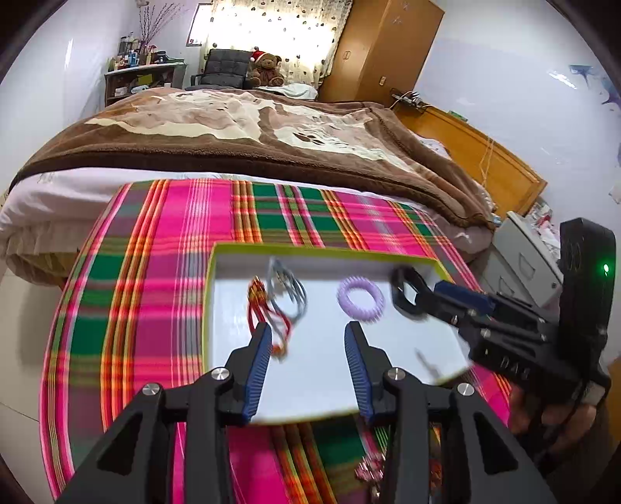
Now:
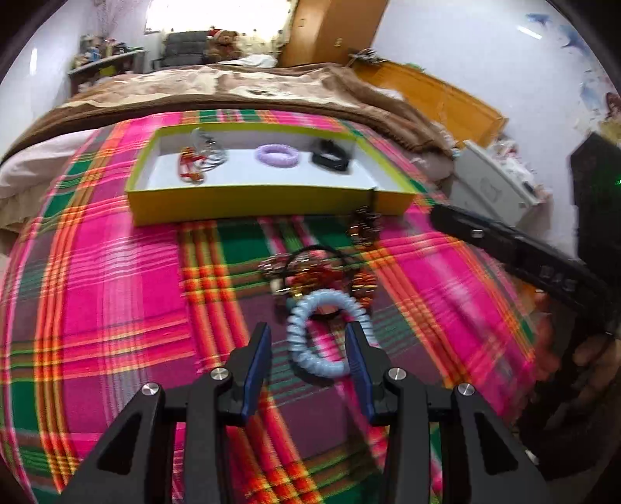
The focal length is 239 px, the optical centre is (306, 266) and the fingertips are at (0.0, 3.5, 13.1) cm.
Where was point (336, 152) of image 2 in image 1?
[415, 281]
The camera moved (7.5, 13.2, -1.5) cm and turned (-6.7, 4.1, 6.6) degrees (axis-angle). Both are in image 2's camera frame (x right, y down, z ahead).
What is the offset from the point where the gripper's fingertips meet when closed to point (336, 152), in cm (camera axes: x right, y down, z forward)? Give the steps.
Match in image 1: (415, 281)
Lens distortion: too large to triangulate
Estimated depth ~ 31.0 cm
Right of the camera ~ 4.2 cm
Down from the camera ~ -16.3 cm
Offset = (right, down, depth) - fingertips = (4.2, -16.3, 31.0) - (0.0, 3.5, 13.1) = (4.2, -19.8, 17.9) cm
Would closing now pinch that exact spot? no
